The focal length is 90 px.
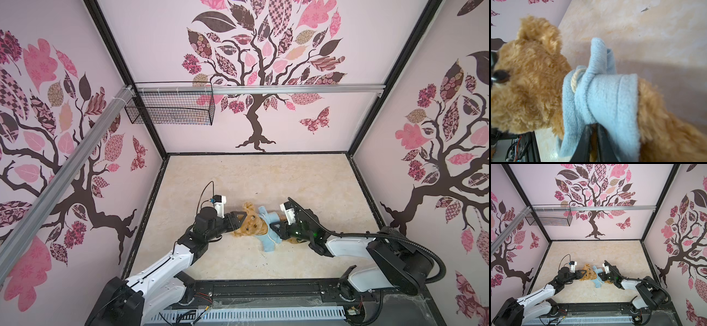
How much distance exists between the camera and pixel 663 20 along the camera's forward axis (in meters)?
0.158

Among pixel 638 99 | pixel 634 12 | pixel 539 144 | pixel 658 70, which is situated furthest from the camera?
pixel 539 144

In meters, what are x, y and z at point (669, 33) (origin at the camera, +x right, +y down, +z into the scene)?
(0.109, -0.070, 0.146)

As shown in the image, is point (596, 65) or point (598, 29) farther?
point (598, 29)

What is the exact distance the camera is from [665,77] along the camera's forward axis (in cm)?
13.2

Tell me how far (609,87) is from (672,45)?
0.430 ft

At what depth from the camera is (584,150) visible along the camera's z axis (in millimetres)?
62

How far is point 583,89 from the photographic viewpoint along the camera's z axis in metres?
0.081

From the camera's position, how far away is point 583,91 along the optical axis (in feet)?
0.264

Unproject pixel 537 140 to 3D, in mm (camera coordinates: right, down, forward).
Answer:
(-192, 173, 278)

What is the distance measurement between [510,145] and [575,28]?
0.527 metres

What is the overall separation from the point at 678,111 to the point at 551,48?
173 millimetres

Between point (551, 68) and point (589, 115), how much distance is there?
0.242 ft

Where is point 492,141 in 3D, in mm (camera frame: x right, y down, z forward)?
(-333, 178, 270)

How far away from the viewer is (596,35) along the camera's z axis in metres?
0.261

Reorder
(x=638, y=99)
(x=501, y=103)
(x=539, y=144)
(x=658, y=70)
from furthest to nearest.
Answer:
(x=539, y=144) > (x=658, y=70) > (x=501, y=103) > (x=638, y=99)

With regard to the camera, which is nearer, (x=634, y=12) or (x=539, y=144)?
(x=634, y=12)

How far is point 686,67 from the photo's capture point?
0.402 feet

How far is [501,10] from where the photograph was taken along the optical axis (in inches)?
16.16

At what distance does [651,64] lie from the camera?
147 millimetres

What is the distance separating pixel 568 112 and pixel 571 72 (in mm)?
38

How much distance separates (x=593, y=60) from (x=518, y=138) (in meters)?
0.432

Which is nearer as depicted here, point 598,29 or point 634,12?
point 634,12
